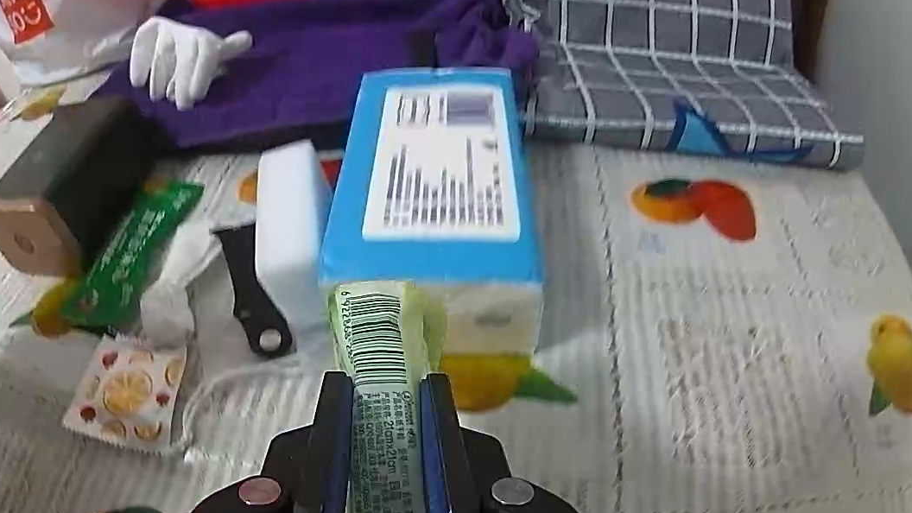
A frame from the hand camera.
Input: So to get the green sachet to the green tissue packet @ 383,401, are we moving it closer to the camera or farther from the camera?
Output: closer
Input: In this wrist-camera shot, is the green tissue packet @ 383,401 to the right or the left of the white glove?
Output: right
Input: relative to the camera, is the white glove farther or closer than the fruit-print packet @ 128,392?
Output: farther
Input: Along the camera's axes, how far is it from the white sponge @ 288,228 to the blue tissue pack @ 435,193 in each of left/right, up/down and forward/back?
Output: right: 6.4 cm, then up: 1.5 cm, then back: 0.3 cm
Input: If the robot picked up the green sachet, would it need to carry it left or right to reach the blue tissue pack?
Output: right
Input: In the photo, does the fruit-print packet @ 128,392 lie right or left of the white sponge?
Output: left
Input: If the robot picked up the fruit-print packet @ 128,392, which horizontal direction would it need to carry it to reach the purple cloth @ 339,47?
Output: right
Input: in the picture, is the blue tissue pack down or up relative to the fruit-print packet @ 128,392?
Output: up
